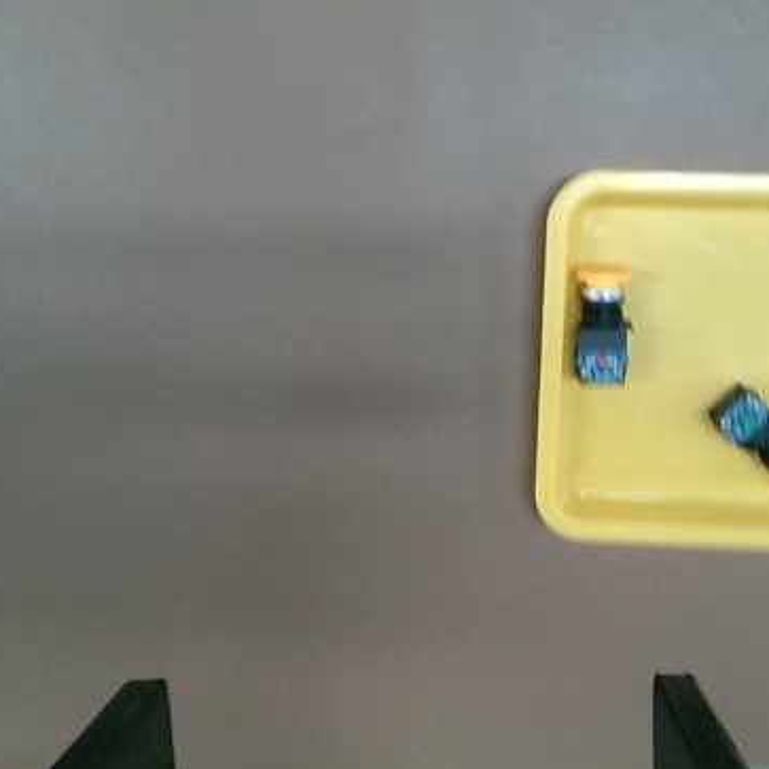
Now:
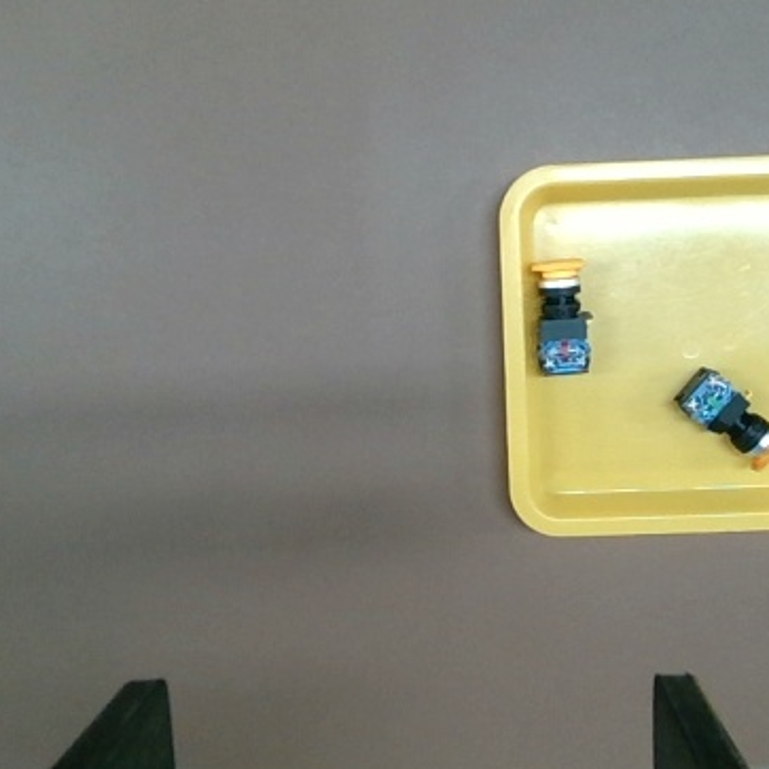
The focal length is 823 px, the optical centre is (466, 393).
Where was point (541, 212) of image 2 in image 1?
[590, 214]
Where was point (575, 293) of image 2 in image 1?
[618, 304]
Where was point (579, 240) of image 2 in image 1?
[627, 245]
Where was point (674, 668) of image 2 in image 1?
[678, 667]
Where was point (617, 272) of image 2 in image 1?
[663, 281]
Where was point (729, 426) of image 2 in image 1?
[761, 445]
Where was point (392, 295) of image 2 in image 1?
[430, 288]
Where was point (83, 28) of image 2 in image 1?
out of view
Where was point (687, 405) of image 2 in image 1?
[720, 421]
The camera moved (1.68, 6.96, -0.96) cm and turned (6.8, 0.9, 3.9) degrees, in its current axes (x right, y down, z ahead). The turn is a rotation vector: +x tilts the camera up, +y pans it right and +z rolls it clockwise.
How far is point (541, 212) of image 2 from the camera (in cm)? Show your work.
Same point in image 1: (590, 214)
Lens distortion: small
Without the rotation = (590, 214) rotated by (-6.8, -0.9, -3.9) degrees = (566, 307)
Disparity in y = 307 - 212 = 95 px
Pixels from centre = 307 - 393 = -86 px
Depth = (focal length × move down - pixels from centre × move ahead) / disparity = (823 × 6.96 - (-86) × (-0.96)) / 95 = (5728.08 - 82.56) / 95 = 5645.52 / 95 = 59.4 cm
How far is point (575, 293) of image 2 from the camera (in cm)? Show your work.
Same point in image 1: (618, 304)
Lens distortion: small
Without the rotation = (618, 304) rotated by (-6.8, -0.9, -3.9) degrees = (601, 392)
Disparity in y = 392 - 293 = 99 px
Pixels from centre = 392 - 393 = -1 px
Depth = (focal length × move down - pixels from centre × move ahead) / disparity = (823 × 6.96 - (-1) × (-0.96)) / 99 = (5728.08 - 0.96) / 99 = 5727.12 / 99 = 57.8 cm
